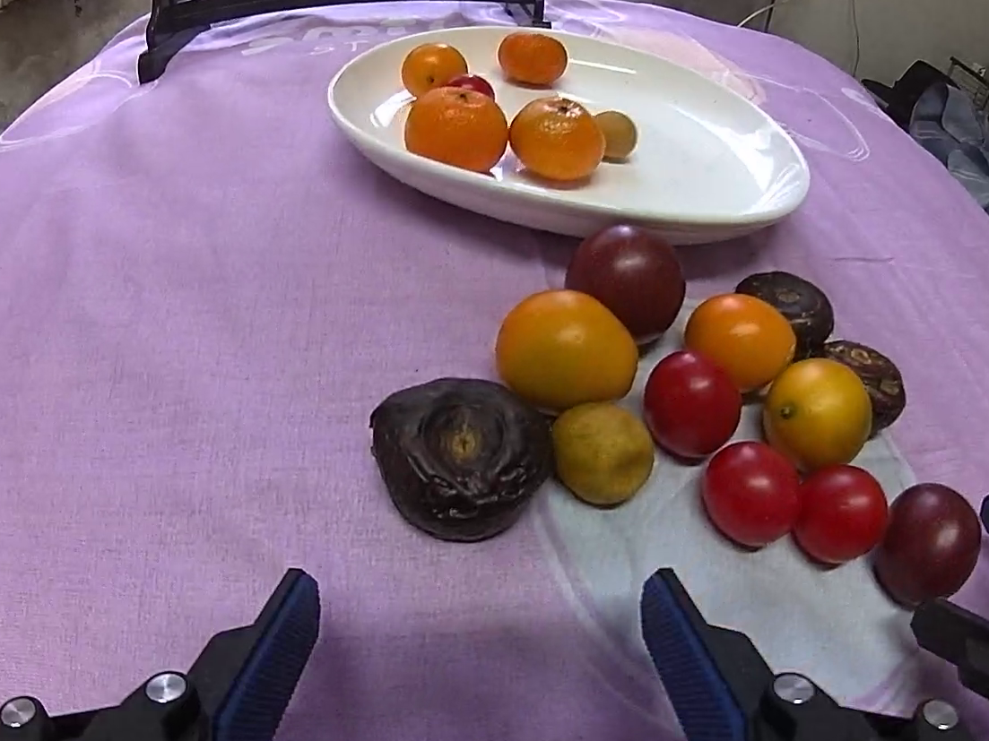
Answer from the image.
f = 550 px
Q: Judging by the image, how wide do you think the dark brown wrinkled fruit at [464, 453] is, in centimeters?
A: About 4.3 cm across.
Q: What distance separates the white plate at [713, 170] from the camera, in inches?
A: The depth is 10.2 in.
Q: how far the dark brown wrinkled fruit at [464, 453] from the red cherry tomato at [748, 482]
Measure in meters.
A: That's roughly 0.077 m.
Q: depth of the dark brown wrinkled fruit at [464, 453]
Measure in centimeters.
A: It's roughly 13.5 cm from the lens.
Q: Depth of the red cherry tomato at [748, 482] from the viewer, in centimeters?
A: That's 13.7 cm.
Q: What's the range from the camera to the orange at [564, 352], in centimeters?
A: 14.9 cm or so.
